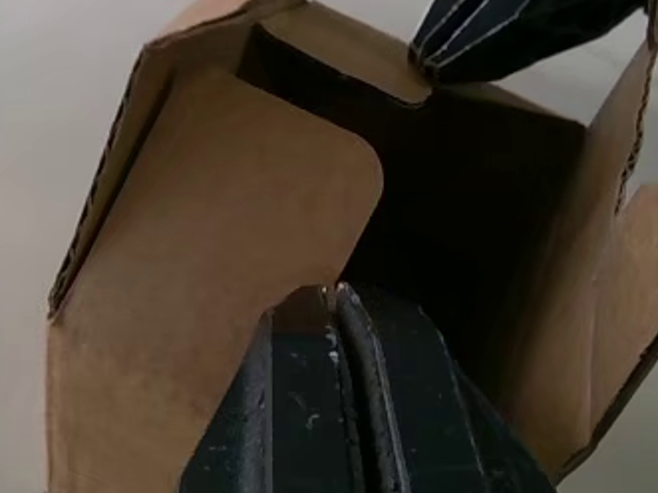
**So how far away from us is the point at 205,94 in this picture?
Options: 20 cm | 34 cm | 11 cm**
11 cm

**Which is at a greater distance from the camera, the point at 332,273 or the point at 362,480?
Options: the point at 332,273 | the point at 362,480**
the point at 332,273

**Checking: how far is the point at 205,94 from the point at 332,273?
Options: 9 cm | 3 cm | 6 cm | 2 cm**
3 cm

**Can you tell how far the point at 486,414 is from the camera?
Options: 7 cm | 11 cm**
7 cm

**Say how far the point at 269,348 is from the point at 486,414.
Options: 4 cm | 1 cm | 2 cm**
2 cm

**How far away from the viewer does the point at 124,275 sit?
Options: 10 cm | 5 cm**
10 cm

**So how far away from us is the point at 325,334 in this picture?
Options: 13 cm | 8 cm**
8 cm

